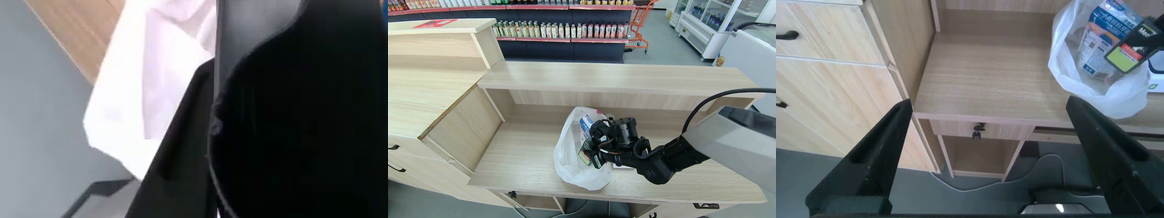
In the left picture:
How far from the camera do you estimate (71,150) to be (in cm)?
115.5

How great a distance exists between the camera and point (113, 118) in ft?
0.687

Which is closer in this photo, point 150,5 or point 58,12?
point 150,5

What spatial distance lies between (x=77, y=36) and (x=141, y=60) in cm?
11.9

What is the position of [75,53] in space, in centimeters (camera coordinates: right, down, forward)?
(-9.6, -4.6, 31.5)

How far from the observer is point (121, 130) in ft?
0.671

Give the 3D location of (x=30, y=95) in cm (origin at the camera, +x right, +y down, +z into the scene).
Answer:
(-50.4, -4.4, 121.9)

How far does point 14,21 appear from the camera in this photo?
1272 millimetres

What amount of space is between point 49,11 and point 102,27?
2.15 inches

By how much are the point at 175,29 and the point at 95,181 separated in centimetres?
94.7

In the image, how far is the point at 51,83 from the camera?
3.963 ft

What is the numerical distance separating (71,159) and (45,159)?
0.084m

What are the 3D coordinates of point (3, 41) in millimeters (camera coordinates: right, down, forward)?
(-612, -224, 1271)

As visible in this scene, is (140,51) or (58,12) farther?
(58,12)

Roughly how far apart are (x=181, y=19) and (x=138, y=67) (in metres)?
0.051

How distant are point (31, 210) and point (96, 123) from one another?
1073 mm

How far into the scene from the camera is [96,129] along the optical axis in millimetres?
212

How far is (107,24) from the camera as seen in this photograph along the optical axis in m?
0.310

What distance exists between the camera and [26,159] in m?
1.189

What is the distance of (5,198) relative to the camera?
1.187 meters
